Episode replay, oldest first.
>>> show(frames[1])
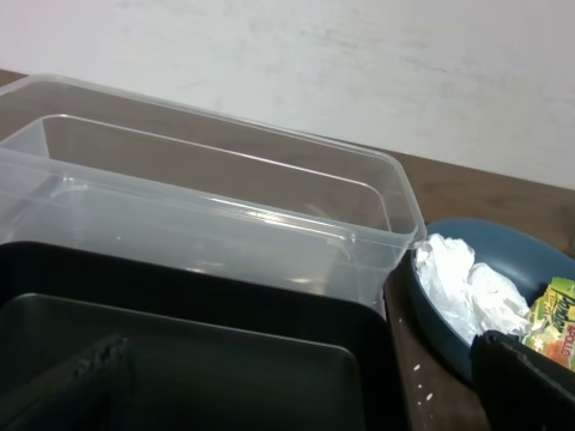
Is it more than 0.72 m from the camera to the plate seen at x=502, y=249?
No
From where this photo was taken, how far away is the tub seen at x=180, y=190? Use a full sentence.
Measured from the camera, the tub seen at x=180, y=190 is 0.244 m away.
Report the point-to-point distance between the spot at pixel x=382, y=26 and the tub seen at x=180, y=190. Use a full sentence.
In the real scene, the spot at pixel x=382, y=26 and the tub seen at x=180, y=190 are separated by 0.415 m, point to point.
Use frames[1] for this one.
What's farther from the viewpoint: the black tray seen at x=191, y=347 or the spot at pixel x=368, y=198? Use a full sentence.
Comparing the black tray seen at x=191, y=347 with the spot at pixel x=368, y=198, the object at greater depth is the spot at pixel x=368, y=198.
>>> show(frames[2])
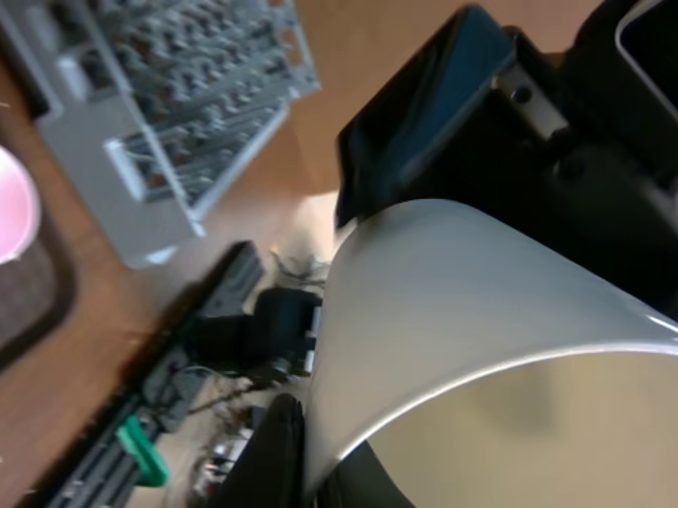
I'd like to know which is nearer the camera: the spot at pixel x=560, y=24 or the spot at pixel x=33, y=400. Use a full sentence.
Checking the spot at pixel x=560, y=24 against the spot at pixel x=33, y=400, the one with less depth is the spot at pixel x=33, y=400.
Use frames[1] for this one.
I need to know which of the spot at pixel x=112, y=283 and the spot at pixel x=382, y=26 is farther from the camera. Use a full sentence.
Of the spot at pixel x=112, y=283 and the spot at pixel x=382, y=26, the more distant from the viewpoint is the spot at pixel x=382, y=26.
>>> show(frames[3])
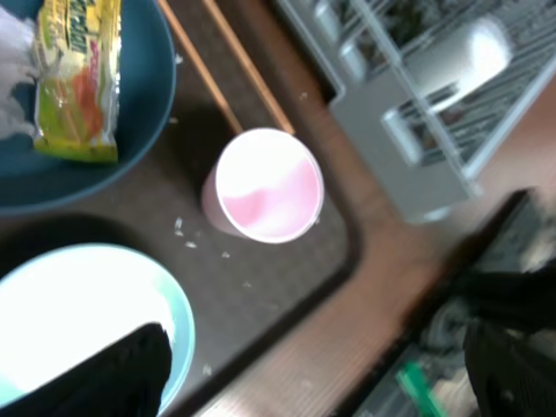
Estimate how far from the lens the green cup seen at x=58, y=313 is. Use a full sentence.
The z-distance from the camera to the green cup seen at x=58, y=313 is 0.262 m.
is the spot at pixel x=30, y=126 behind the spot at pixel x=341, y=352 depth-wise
No
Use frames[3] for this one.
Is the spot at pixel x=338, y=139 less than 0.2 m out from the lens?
No
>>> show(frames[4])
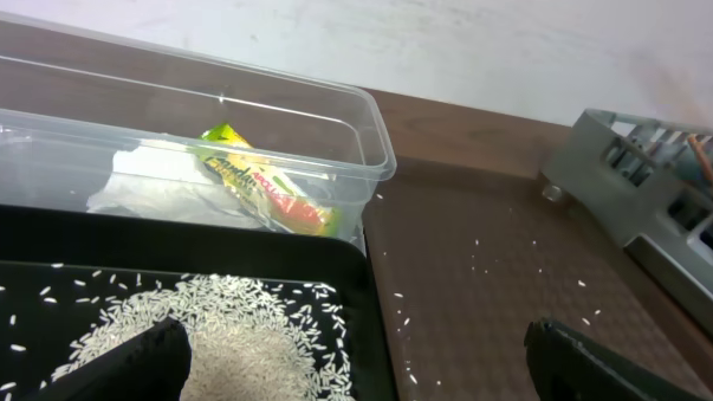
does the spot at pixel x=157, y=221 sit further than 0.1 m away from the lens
Yes
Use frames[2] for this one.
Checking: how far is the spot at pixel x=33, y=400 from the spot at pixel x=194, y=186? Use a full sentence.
Measured in 3D, the distance from the spot at pixel x=33, y=400 to the spot at pixel x=194, y=186 is 0.267 m.
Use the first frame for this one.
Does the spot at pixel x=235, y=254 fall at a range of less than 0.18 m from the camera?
No
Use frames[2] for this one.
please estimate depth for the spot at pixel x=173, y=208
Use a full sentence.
From where the picture was taken, the spot at pixel x=173, y=208 is about 0.399 m away.
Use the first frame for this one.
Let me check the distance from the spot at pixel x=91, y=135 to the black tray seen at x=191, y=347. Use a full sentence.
The spot at pixel x=91, y=135 and the black tray seen at x=191, y=347 are 0.220 m apart.
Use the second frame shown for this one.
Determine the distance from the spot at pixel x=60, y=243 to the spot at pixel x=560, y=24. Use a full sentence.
The actual distance between the spot at pixel x=60, y=243 and the spot at pixel x=560, y=24 is close to 0.786 m.
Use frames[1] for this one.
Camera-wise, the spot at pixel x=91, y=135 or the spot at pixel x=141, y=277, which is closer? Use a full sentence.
Out of the spot at pixel x=91, y=135 and the spot at pixel x=141, y=277, closest to the camera is the spot at pixel x=141, y=277.
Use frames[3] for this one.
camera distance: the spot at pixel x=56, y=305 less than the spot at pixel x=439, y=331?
Yes
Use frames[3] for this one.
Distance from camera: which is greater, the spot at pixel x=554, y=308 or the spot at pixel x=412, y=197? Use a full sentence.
Comparing the spot at pixel x=412, y=197 and the spot at pixel x=554, y=308, the more distant object is the spot at pixel x=412, y=197.
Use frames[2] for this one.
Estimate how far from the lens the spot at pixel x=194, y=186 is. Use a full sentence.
Along the camera's viewing axis, the spot at pixel x=194, y=186 is 0.509 m out.
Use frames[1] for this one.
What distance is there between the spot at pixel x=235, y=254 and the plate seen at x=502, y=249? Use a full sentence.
As the crow flies, the spot at pixel x=235, y=254 to the plate seen at x=502, y=249 is 0.287 m.
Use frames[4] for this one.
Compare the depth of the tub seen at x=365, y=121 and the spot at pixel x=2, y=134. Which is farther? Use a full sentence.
Comparing how far the tub seen at x=365, y=121 and the spot at pixel x=2, y=134 are from the camera, the farther is the tub seen at x=365, y=121.
